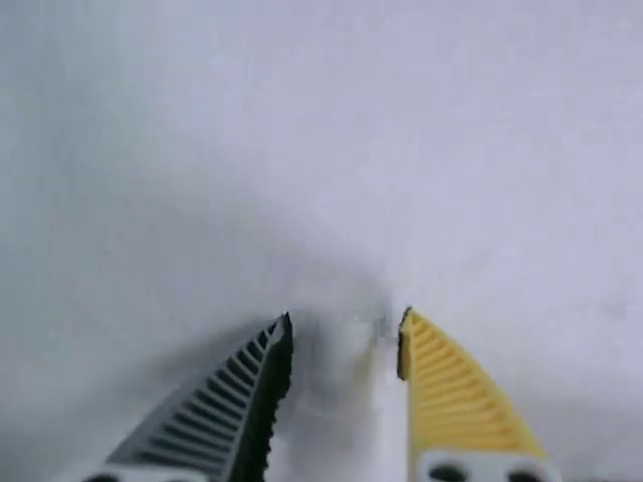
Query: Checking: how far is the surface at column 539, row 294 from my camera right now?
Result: 14.6 centimetres.
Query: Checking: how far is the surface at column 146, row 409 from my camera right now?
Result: 12.9 centimetres.
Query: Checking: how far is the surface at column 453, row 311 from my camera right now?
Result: 14.1 centimetres.
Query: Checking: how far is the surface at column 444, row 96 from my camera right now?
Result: 14.6 centimetres.
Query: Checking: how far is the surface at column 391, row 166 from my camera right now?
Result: 14.2 centimetres.
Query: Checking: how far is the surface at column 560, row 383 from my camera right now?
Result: 14.3 centimetres.
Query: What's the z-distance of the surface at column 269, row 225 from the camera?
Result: 13.6 centimetres.
